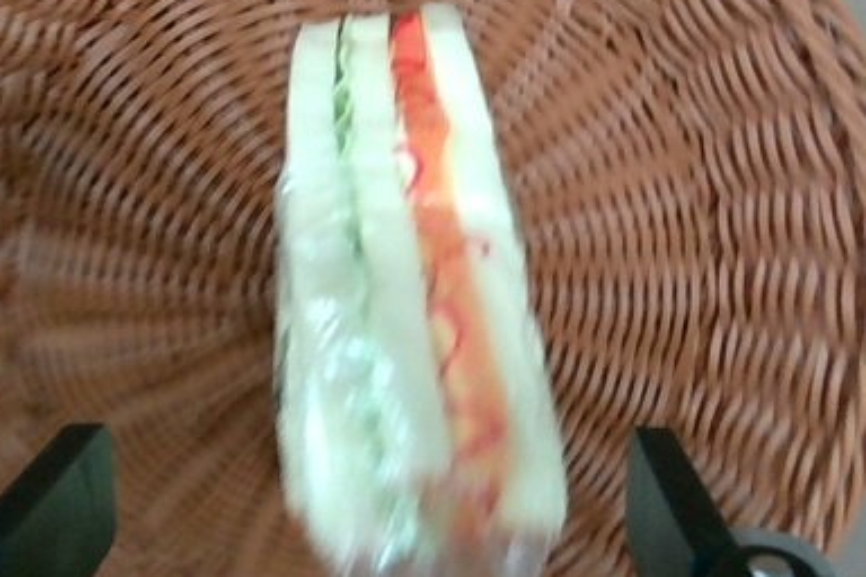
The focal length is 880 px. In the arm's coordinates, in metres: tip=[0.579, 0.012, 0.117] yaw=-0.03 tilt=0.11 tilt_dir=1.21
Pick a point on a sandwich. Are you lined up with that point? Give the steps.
Sandwich: pixel (411, 309)
Where the gripper would land: (376, 440)
Error right in the picture ≈ 0.006 m
Error up in the picture ≈ 0.022 m
Picture right, in the arm's axes = (cos(yaw), sin(yaw)) = (cos(-0.03), sin(-0.03)) = (1.000, -0.030)
Picture up, in the arm's axes = (-sin(yaw), cos(yaw)) = (0.030, 1.000)
Move = error right × picture right + error up × picture up = 0.006 × (1.000, -0.030) + 0.022 × (0.030, 1.000) = (0.007, 0.022) m
Target = tip + move = (0.579, 0.012) + (0.007, 0.022) = (0.586, 0.034) m
Distance to move = √(0.007² + 0.022²) = 0.023 m
Lined up (within 0.02 m)? 0.023 ≥ 0.02, so no
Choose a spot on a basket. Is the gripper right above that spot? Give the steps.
Basket: pixel (30, 59)
Where the gripper would land: (376, 440)
Error right in the picture ≈ -0.100 m
Error up in the picture ≈ 0.077 m
Picture right, in the arm's axes = (cos(yaw), sin(yaw)) = (cos(-0.03), sin(-0.03)) = (1.000, -0.030)
Picture up, in the arm's axes = (-sin(yaw), cos(yaw)) = (0.030, 1.000)
Move = error right × picture right + error up × picture up = -0.100 × (1.000, -0.030) + 0.077 × (0.030, 1.000) = (-0.098, 0.080) m
Target = tip + move = (0.579, 0.012) + (-0.098, 0.080) = (0.481, 0.092) m
Distance to move = √((-0.098)² + 0.080²) = 0.127 m
Lined up (within 0.02 m)? 0.127 ≥ 0.02, so no
